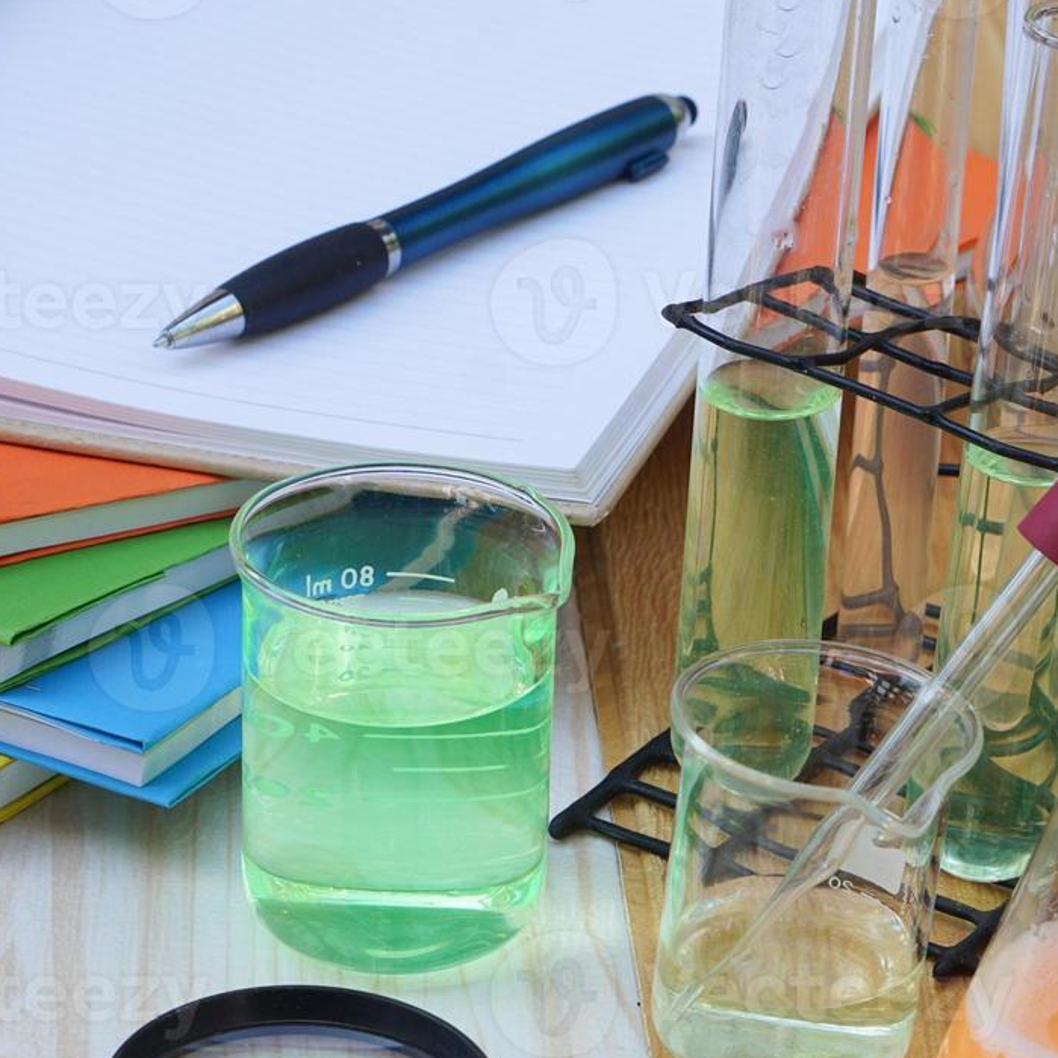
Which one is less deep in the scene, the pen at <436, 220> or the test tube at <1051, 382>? the test tube
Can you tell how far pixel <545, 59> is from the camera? 834 mm
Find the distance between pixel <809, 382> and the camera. 619 mm
